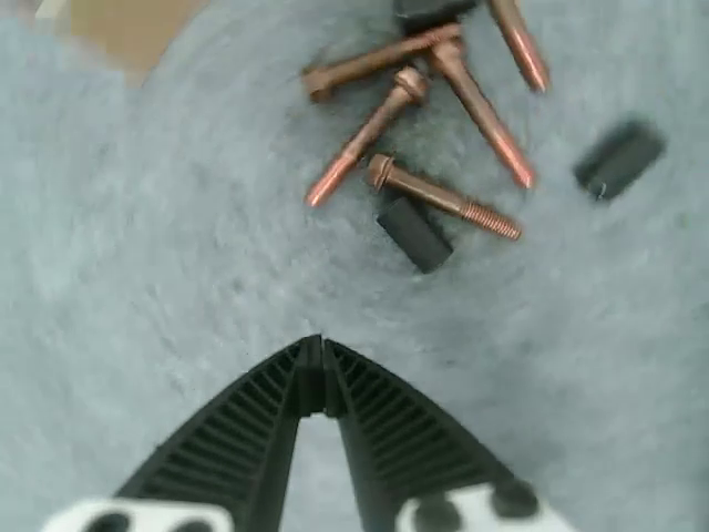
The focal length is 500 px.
* **point (235,72) camera distance:** 24.2 centimetres
* **est. distance the bolt at (443,201) to the sleeve at (413,232):** 2.0 centimetres
* **camera depth of point (556,200):** 23.0 centimetres
* **distance from point (607,235) to point (235,72):** 19.1 centimetres
* **point (372,208) depth from viewpoint:** 23.8 centimetres
* **the bolt at (443,201) range from camera:** 22.5 centimetres
